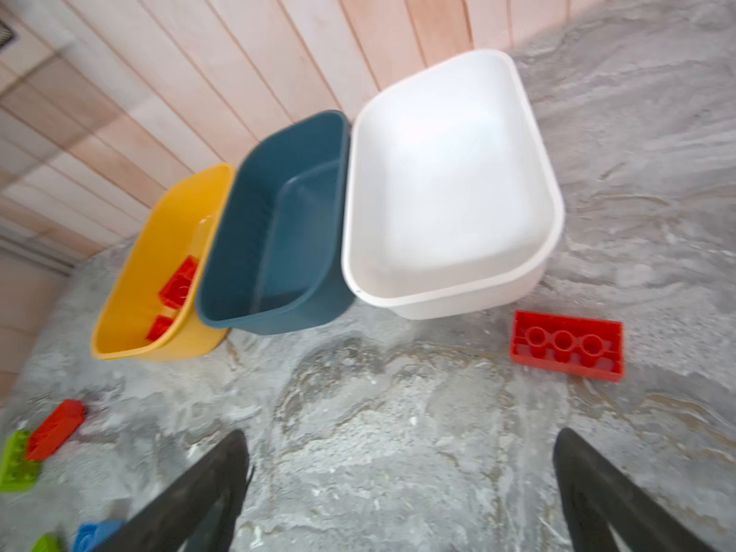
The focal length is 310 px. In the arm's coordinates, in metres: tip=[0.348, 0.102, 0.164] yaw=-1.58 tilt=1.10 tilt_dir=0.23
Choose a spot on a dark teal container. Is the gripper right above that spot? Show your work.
Dark teal container: pixel (272, 286)
Going straight down, the gripper lands at: (498, 471)
Error right in the image ≈ -0.237 m
Error up in the image ≈ 0.182 m
Image right, in the arm's axes = (cos(yaw), sin(yaw)) = (cos(-1.58), sin(-1.58)) = (-0.009, -1.000)
Image up, in the arm's axes = (-sin(yaw), cos(yaw)) = (1.000, -0.009)
Move = error right × image right + error up × image up = -0.237 × (-0.009, -1.000) + 0.182 × (1.000, -0.009) = (0.184, 0.235) m
Goal = tip + move = (0.348, 0.102) + (0.184, 0.235) = (0.532, 0.337) m
Length of the move = √(0.184² + 0.235²) = 0.298 m
Lined up (within 0.02 m)? 0.298 ≥ 0.02, so no
